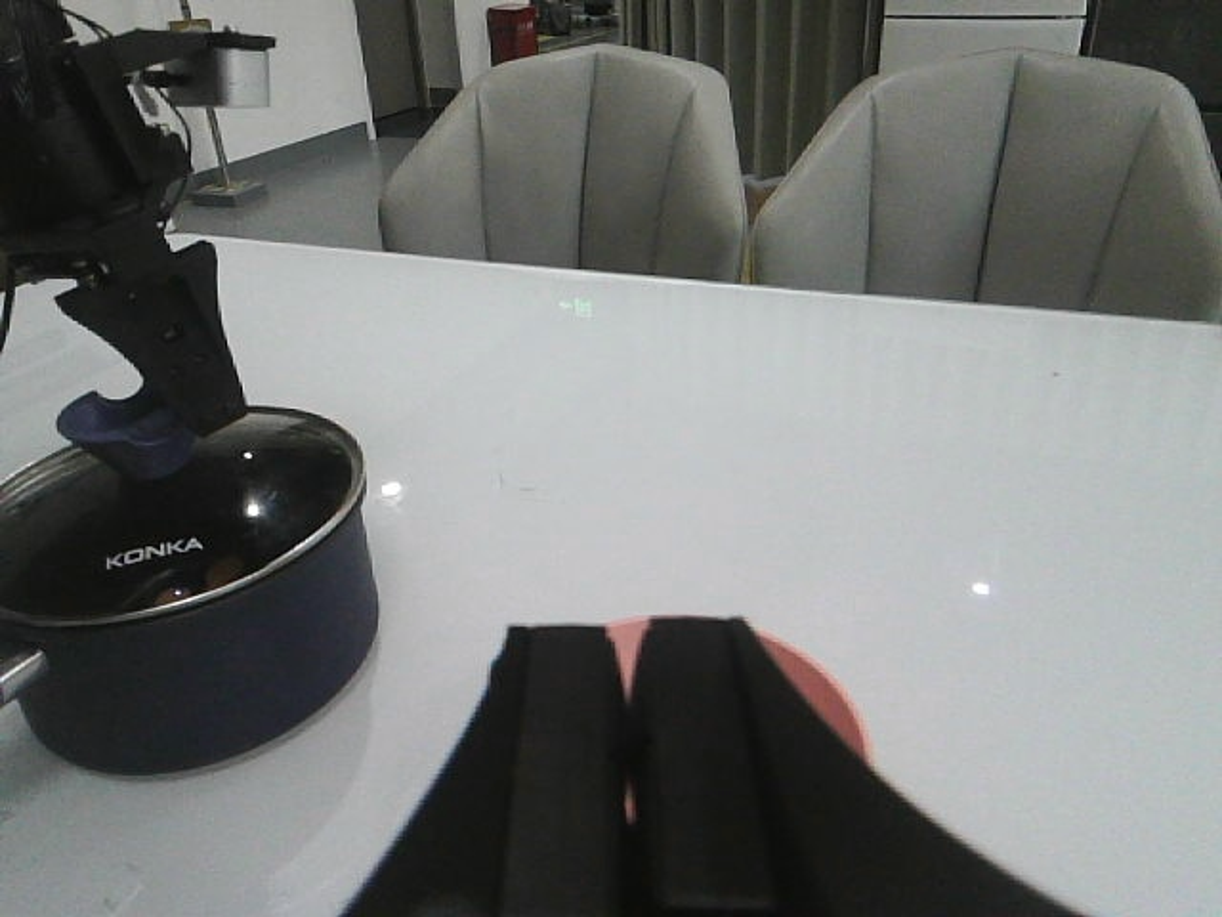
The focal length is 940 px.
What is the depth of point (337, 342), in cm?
81.9
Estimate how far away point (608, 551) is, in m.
0.533
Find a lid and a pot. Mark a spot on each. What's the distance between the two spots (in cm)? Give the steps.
Lid: pixel (100, 545), depth ~ 38.4 cm
Pot: pixel (188, 610), depth ~ 35.7 cm
Gap across the image ~ 5.2 cm
Depth gap = 38.4 - 35.7 = 2.7 cm
Straight-line distance = sqrt(gap across the image**2 + depth gap**2) = sqrt(5.2**2 + 2.7**2) = 5.9 cm
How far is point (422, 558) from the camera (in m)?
0.533
